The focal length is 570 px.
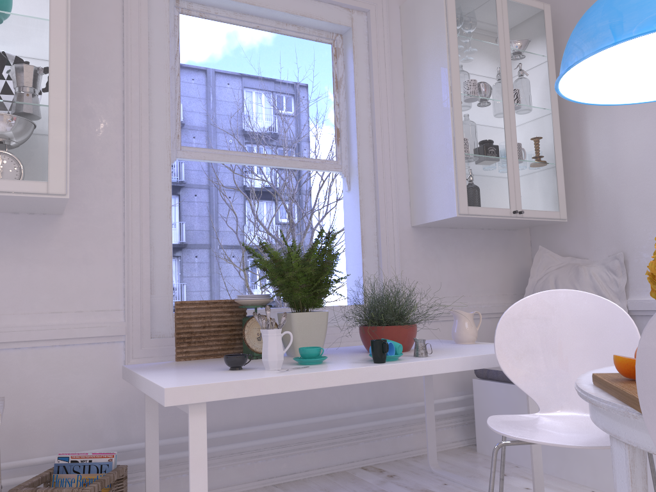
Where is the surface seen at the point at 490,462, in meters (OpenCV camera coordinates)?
(0.81, 1.08, 2.84)

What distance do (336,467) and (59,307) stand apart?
4.87 feet

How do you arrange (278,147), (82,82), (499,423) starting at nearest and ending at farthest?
(499,423) → (82,82) → (278,147)

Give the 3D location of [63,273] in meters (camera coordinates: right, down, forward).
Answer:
(-1.10, 0.11, 2.36)

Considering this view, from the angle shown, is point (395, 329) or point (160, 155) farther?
point (160, 155)

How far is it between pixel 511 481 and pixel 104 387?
1822 millimetres

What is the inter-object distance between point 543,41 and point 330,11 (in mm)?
1261

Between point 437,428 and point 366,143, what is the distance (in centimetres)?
164

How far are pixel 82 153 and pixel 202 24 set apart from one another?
0.97 metres

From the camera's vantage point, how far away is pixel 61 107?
205 cm

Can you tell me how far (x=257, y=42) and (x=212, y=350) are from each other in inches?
66.5

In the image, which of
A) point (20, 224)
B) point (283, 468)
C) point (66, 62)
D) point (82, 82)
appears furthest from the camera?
point (283, 468)

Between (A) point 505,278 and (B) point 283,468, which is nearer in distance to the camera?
(B) point 283,468

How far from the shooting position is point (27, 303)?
7.49 ft

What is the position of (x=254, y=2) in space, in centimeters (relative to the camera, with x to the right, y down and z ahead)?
(-38, -126, 294)

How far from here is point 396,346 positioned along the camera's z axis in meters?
1.99

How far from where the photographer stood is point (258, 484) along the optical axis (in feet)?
8.47

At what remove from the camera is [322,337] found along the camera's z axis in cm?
224

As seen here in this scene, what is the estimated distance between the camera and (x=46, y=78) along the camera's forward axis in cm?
203

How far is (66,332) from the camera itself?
2.32 metres

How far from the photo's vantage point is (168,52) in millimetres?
2698

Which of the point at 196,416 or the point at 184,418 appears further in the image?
the point at 184,418

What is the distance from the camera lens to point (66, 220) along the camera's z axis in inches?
93.8
